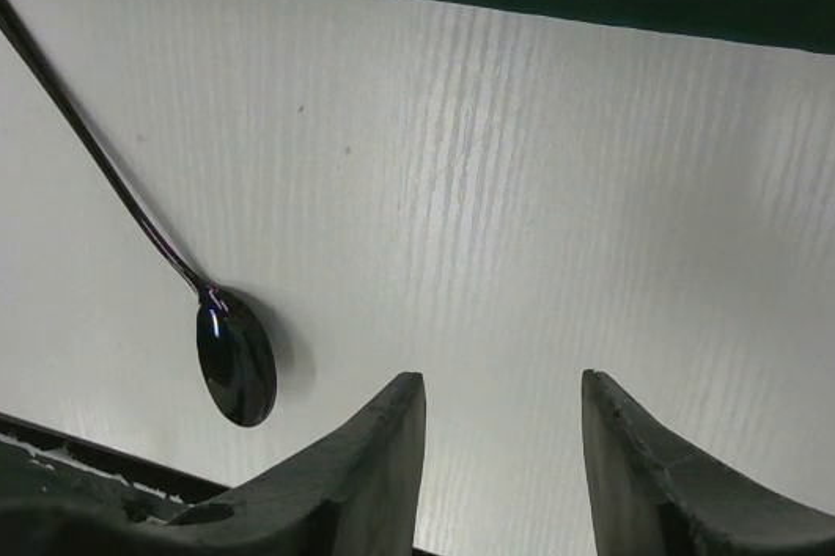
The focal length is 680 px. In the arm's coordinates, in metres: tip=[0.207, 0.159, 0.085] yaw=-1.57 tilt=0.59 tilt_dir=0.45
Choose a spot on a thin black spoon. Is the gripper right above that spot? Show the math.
Thin black spoon: at (235, 352)
Going straight down, the gripper lands at: (572, 274)
Gap right in the image ≈ -0.124 m
Gap up in the image ≈ -0.037 m
Image right, in the arm's axes = (cos(yaw), sin(yaw)) = (cos(-1.57), sin(-1.57)) = (0.001, -1.000)
Image up, in the arm's axes = (-sin(yaw), cos(yaw)) = (1.000, 0.001)
Move = gap right × image right + gap up × image up = -0.124 × (0.001, -1.000) + (-0.037) × (1.000, 0.001) = (-0.037, 0.124) m
Goal = tip + move = (0.207, 0.159) + (-0.037, 0.124) = (0.170, 0.283) m
Length of the move = √((-0.037)² + 0.124²) = 0.129 m
Lined up (within 0.02 m)? 0.129 ≥ 0.02, so no
